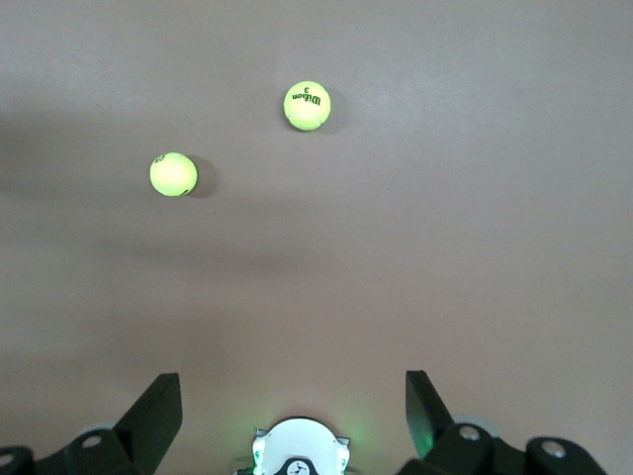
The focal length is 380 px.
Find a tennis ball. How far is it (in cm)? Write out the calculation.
Pixel: (307, 103)
Edges: (307, 81), (307, 130)
Size in pixels = 130 - 81 = 49 px
True size ≈ 6.6 cm
Depth = focal length · true size / size in pixels = 380 · 6.6 / 49 = 51.2 cm
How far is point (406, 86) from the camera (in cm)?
58.1
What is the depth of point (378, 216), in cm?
63.2
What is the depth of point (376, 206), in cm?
62.8
